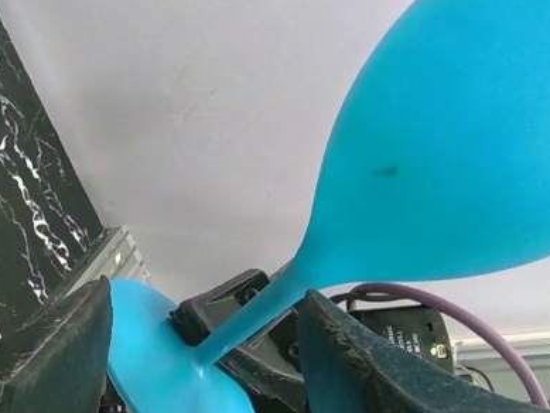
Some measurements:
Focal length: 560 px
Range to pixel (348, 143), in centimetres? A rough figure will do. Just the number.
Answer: 15
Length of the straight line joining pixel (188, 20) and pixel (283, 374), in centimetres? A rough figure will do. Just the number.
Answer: 57
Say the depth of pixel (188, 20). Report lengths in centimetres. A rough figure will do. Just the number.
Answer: 68
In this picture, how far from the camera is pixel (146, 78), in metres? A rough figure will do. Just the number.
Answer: 0.72
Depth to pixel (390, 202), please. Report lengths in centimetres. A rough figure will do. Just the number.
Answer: 14
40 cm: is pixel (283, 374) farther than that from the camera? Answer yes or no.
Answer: no
